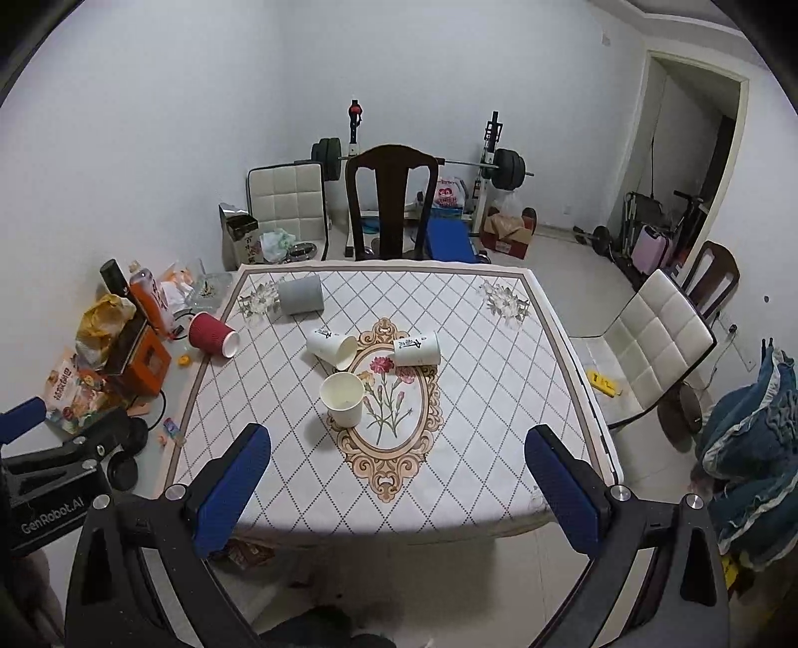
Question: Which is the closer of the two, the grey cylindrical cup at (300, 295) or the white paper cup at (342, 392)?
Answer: The white paper cup

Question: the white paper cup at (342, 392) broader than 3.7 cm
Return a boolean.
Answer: True

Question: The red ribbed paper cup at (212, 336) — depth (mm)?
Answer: 595 mm

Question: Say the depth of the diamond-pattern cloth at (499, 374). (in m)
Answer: 0.643 m

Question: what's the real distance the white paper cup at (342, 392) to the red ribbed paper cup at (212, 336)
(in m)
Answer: 0.338 m

